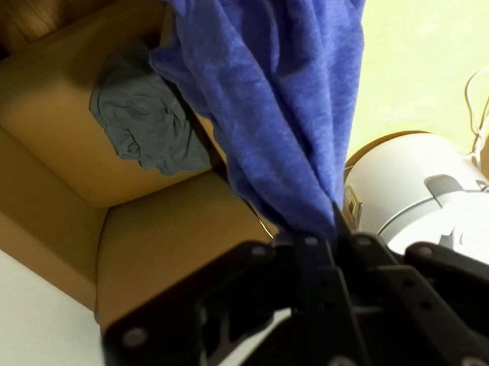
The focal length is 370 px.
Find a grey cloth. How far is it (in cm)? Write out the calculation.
Pixel: (135, 107)
Opposite edges: (106, 59), (175, 173)
Span in pixels = √((175 - 106)² + (173 - 59)²) = 133 px
Actual span ≈ 36.7 cm
Distance from the camera = focal length × actual span / span in pixels = 370 × 36.7 / 133 = 102.1 cm
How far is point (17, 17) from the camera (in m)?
1.28
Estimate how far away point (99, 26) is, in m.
0.97
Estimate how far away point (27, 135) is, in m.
1.06
